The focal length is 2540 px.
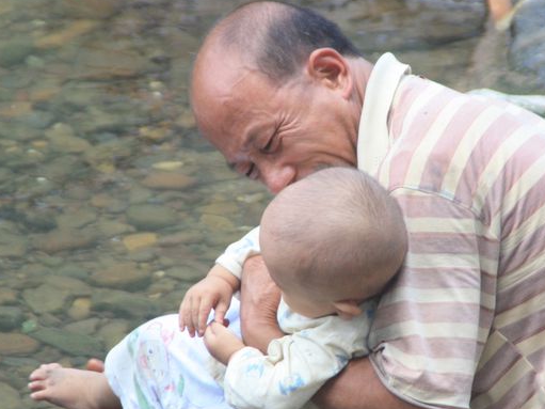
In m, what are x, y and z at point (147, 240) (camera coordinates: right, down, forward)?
(-0.46, 0.13, 9.30)

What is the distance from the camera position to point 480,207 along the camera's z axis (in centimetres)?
384

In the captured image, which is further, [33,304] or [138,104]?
[138,104]

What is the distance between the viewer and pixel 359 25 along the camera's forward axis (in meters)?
12.8

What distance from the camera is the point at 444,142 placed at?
3.87m

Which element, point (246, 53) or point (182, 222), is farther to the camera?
point (182, 222)

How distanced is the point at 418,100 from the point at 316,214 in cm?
35

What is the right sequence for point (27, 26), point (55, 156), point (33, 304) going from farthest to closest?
point (27, 26), point (55, 156), point (33, 304)

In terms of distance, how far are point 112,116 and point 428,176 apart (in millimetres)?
7167

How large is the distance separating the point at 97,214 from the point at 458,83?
2.33 meters

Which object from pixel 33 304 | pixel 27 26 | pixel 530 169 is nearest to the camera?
pixel 530 169

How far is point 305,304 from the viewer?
157 inches

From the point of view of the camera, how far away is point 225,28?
4.28 meters

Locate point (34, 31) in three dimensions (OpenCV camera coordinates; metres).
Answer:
(-1.15, -0.83, 12.32)

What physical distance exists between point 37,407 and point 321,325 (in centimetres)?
369

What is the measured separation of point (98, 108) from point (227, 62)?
22.5 ft

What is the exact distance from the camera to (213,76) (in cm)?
425

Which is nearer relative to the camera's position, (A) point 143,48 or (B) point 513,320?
(B) point 513,320

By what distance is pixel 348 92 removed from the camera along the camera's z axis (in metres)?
4.24

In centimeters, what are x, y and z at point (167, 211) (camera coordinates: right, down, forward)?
(-39, 3, 963)

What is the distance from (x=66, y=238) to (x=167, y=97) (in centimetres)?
207

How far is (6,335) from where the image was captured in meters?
8.22

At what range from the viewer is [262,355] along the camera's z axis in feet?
13.5
